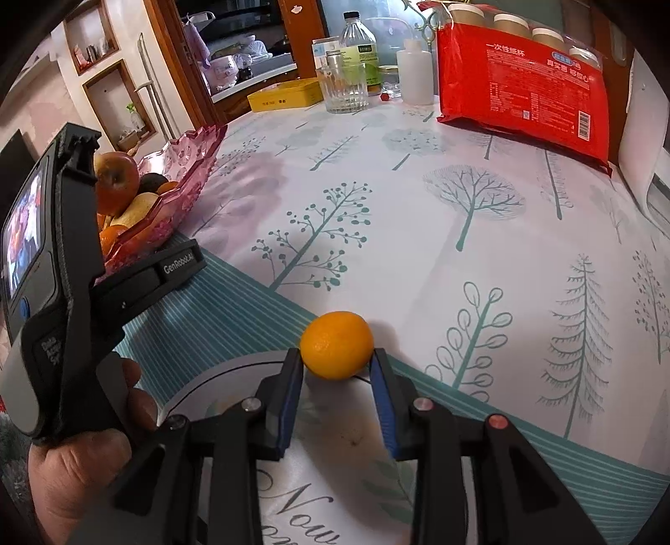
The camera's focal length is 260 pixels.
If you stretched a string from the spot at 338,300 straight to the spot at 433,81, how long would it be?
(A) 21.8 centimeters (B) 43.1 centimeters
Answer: (B) 43.1 centimeters
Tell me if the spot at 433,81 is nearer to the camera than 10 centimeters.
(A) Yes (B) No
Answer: (B) No
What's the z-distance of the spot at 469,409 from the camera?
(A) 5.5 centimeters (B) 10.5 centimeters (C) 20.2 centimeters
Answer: (B) 10.5 centimeters
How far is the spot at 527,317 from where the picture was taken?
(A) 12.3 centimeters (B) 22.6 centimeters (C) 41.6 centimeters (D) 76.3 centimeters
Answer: (A) 12.3 centimeters
